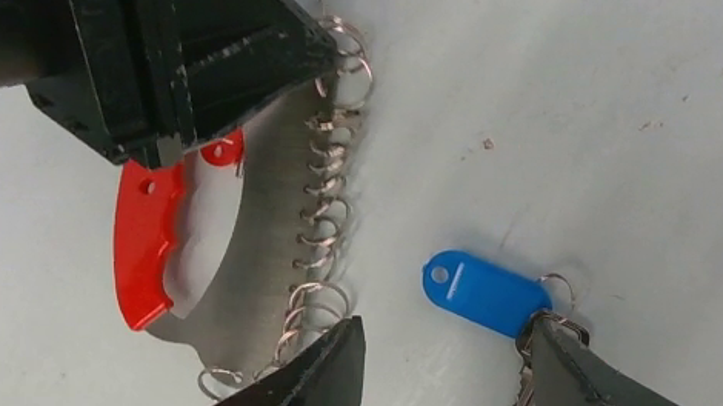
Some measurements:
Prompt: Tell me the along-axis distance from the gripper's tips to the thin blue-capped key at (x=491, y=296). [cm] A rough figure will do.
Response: 5 cm

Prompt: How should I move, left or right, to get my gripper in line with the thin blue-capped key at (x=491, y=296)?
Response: Right

